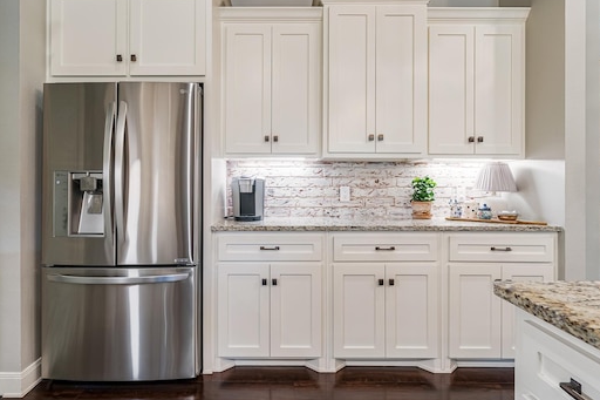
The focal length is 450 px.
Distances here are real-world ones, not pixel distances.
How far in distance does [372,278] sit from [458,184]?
121 cm

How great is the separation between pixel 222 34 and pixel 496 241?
7.62 ft

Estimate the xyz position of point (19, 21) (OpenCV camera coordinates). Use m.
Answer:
(-1.63, -1.03, 2.50)

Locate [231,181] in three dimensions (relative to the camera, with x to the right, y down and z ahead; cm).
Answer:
(-53, -15, 345)

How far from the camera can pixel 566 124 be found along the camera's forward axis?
9.30 feet

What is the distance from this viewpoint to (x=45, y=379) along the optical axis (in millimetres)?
2772

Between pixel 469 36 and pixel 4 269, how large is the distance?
3.38 m

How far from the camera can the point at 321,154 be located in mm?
3220

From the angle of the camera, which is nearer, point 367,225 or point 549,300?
point 549,300

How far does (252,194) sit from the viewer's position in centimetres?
317

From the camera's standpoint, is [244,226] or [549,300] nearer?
[549,300]

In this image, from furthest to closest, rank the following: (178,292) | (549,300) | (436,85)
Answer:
(436,85) → (178,292) → (549,300)

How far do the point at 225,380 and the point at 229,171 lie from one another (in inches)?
60.0

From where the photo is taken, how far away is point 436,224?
3046 millimetres

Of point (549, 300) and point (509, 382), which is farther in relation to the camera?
point (509, 382)

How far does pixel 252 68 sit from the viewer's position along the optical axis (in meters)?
3.16

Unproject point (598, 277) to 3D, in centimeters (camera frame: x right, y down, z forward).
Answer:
(232, 60, 364)

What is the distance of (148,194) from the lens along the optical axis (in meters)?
2.63

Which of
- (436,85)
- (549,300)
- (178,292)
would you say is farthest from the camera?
(436,85)

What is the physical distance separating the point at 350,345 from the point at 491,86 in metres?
2.06

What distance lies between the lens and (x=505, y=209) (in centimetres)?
355

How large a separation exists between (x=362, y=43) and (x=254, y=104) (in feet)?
2.83

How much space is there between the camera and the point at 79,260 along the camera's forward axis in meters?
2.65
